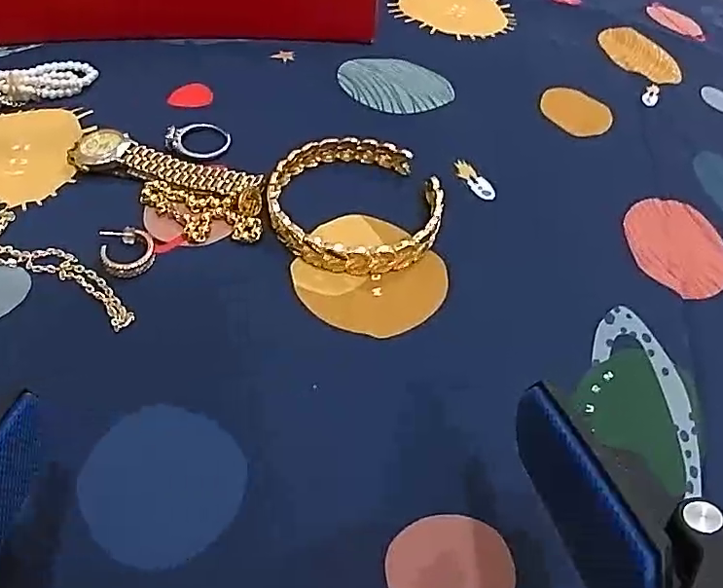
The point at x=47, y=81 is at a depth of 228 millimeters.
For the point at x=268, y=488 versus the point at x=368, y=346, the deeper object is the point at x=368, y=346.
Measured from the camera, the farther of the point at x=451, y=164 and the point at x=234, y=312 is the point at x=451, y=164.
The estimated depth of the point at x=51, y=325 from the camera is 159 millimeters.
The distance from the camera to the point at x=90, y=278 comes out to 172 millimeters.
